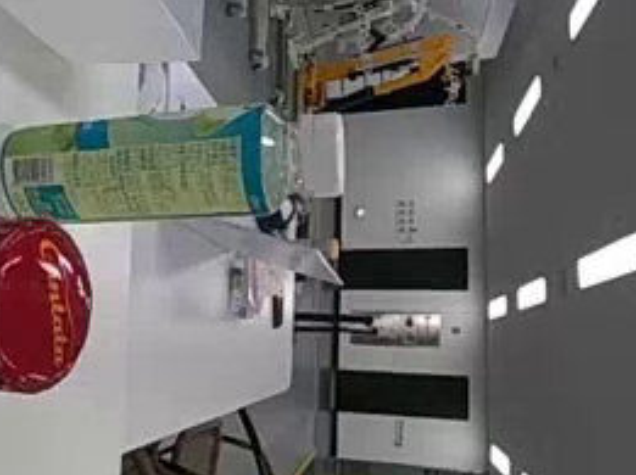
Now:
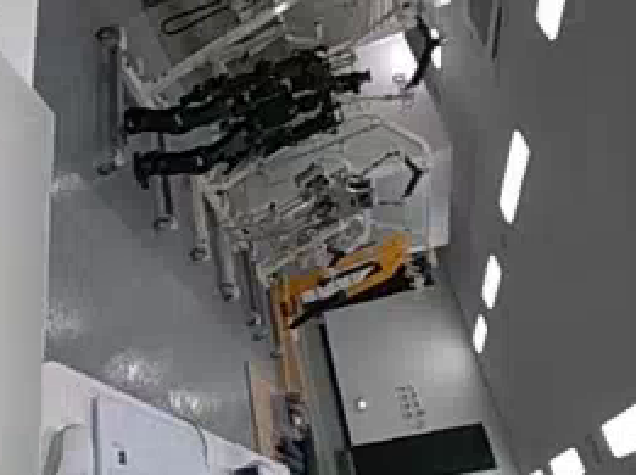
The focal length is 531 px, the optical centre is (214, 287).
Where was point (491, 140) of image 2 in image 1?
out of view
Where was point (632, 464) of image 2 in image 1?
[592, 295]
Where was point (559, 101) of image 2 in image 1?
out of view
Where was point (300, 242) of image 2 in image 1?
[343, 21]
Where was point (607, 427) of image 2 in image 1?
[583, 261]
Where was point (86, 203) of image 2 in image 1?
out of view
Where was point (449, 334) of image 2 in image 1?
[464, 158]
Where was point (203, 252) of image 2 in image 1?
[239, 7]
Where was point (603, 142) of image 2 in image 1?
out of view
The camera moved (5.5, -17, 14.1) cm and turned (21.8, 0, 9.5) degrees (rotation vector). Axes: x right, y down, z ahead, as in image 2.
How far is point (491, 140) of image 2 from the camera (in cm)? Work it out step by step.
In image 1: out of view, so can't triangulate
Depth ≈ 506.8 cm
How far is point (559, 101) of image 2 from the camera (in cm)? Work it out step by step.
In image 1: out of view, so can't triangulate
Depth ≈ 368.4 cm
